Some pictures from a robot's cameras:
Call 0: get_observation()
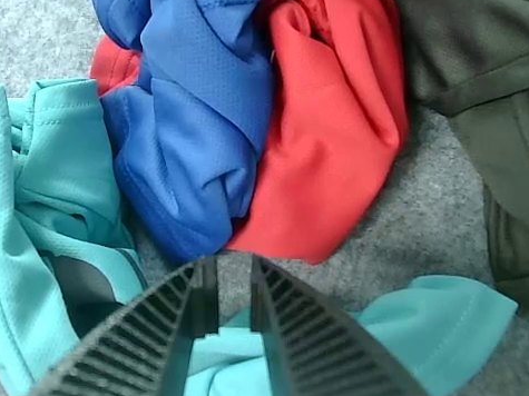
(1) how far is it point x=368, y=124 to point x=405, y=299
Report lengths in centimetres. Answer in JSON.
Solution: {"result_cm": 6.3}
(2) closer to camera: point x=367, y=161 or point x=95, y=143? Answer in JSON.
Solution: {"result": "point x=367, y=161"}
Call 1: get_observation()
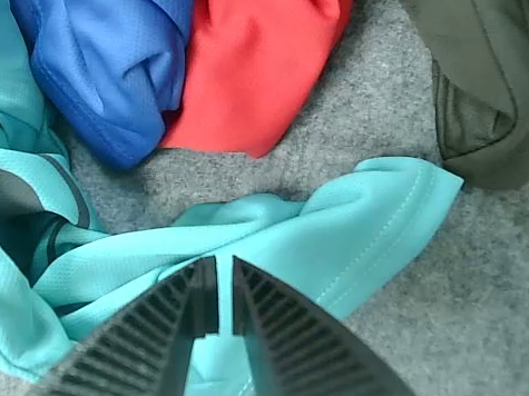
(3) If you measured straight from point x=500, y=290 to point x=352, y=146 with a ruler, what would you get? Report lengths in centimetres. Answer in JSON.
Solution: {"result_cm": 7.9}
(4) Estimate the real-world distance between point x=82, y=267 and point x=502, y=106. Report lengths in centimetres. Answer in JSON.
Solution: {"result_cm": 15.2}
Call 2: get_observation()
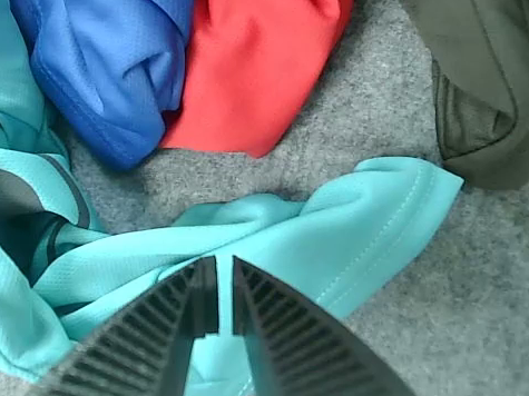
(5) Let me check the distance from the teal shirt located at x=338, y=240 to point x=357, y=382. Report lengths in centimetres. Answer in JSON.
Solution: {"result_cm": 8.7}
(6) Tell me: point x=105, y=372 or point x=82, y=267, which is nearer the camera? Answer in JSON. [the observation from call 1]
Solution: {"result": "point x=105, y=372"}
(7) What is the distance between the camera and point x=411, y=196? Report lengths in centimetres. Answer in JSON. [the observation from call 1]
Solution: {"result_cm": 17.0}
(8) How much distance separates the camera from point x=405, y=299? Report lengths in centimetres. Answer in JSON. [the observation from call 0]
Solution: {"result_cm": 18.0}
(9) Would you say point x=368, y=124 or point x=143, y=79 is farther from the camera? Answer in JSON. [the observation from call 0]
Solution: {"result": "point x=143, y=79"}
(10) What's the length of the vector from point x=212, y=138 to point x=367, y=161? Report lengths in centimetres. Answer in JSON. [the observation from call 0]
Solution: {"result_cm": 5.8}
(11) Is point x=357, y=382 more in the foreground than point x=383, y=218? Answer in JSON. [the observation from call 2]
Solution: {"result": true}
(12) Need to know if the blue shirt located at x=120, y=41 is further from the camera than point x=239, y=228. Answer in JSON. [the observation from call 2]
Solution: {"result": false}
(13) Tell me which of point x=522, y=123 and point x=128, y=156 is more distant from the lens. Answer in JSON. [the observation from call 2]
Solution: {"result": "point x=128, y=156"}
